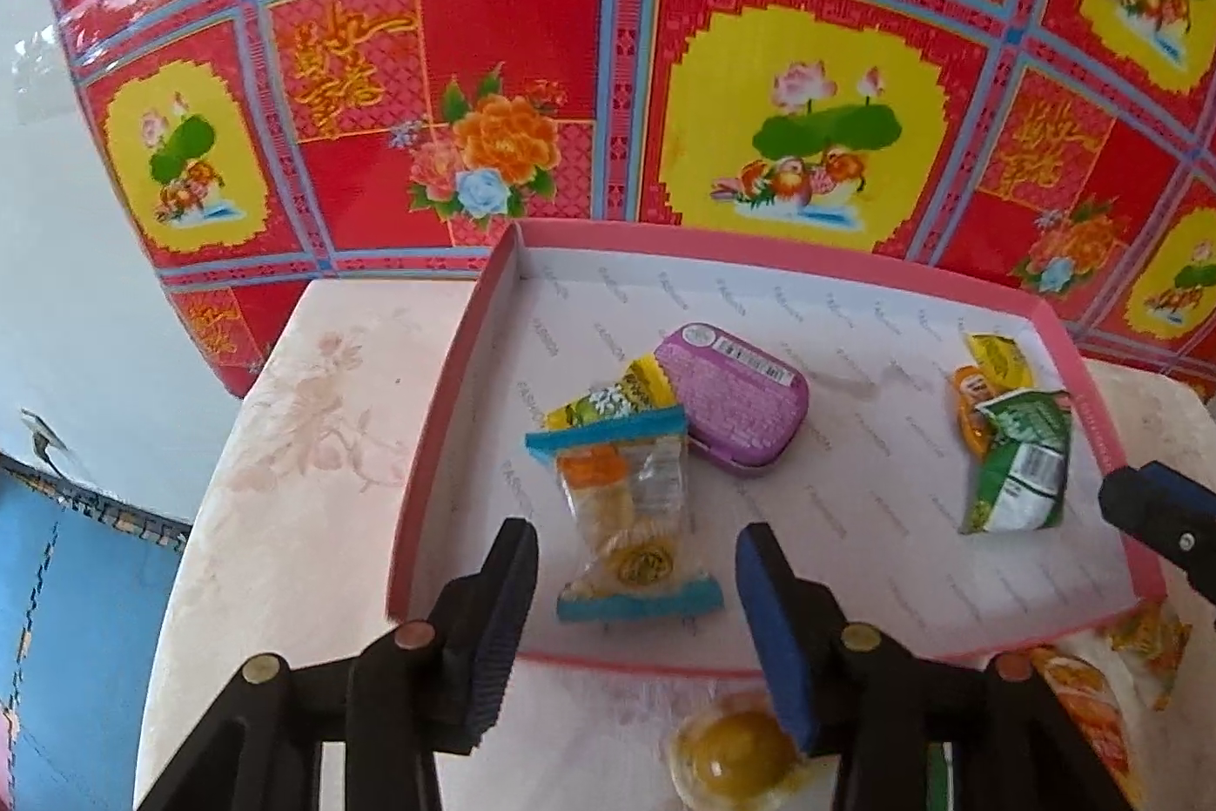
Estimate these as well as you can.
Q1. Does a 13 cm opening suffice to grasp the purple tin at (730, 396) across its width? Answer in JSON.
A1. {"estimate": true}

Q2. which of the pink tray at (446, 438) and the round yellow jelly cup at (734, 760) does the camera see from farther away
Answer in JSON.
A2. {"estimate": "pink tray"}

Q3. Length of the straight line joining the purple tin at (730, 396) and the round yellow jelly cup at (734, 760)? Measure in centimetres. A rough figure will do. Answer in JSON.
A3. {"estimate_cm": 12}

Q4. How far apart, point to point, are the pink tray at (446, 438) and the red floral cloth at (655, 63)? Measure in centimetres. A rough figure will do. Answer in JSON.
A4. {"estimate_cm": 15}

